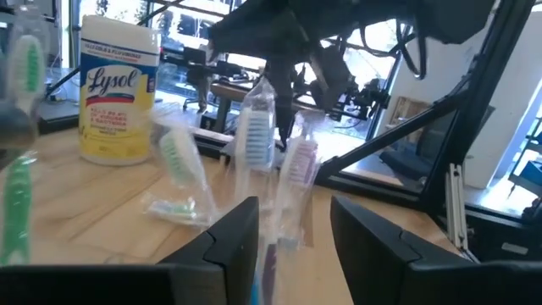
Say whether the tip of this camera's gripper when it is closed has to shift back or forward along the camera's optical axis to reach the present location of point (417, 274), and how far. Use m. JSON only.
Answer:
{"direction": "back", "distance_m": 0.055}

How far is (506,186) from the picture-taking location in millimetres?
3704

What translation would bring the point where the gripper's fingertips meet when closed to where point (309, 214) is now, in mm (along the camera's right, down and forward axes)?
(47, 73, 315)

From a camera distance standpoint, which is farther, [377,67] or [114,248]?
[377,67]

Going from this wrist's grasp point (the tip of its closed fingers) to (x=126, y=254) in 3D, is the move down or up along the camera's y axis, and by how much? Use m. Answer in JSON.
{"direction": "down", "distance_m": 0.078}

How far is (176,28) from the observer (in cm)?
429.2

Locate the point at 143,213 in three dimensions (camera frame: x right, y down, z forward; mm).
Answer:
(-158, 71, 333)

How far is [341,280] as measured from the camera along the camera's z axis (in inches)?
11.75

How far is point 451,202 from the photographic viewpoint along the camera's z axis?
0.473 metres

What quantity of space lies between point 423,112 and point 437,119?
0.087 ft

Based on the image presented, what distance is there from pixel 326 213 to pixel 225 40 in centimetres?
30.7

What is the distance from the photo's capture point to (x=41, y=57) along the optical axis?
0.140 m

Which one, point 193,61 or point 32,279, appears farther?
point 193,61

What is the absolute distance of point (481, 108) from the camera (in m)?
0.463

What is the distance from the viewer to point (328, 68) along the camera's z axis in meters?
0.234

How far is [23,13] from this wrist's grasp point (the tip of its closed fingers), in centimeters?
16.4

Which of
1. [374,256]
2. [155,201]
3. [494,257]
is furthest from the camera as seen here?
[494,257]

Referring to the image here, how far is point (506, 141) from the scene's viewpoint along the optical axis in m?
3.622

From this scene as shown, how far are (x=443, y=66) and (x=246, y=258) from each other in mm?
4953

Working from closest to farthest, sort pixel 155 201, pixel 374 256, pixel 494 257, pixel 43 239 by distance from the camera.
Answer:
pixel 374 256
pixel 43 239
pixel 155 201
pixel 494 257

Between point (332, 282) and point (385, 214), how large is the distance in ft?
0.789

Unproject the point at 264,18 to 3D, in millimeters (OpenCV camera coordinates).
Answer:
(-8, -126, 251)

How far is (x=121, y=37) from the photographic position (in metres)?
0.374

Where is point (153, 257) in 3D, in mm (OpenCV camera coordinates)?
(-118, 101, 269)

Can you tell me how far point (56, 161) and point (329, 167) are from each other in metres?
0.452

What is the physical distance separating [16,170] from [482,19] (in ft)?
1.093
